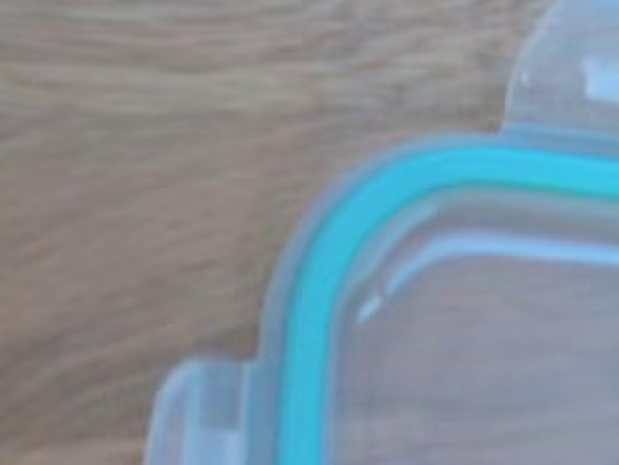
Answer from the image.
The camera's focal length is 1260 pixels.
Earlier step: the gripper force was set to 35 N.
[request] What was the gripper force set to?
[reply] The gripper force was set to 35 N.
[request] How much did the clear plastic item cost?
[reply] Can't tell from a photo.
[request] Quick one: depth of the point at (227, 244)? Report lengths in metres. Return JSON.
[reply] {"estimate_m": 0.206}
[request] Camera-to-lid near (546, 411) range? Report lengths in metres. Return JSON.
[reply] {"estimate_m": 0.221}
[request] How long would a straight line from the point at (379, 119) to the lid near (546, 411) be? Report lengths in metres. Return JSON.
[reply] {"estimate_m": 0.056}
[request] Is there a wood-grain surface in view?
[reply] Yes, a brown wood-grain surface is in view.
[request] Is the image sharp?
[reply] No, it's rather blurry.
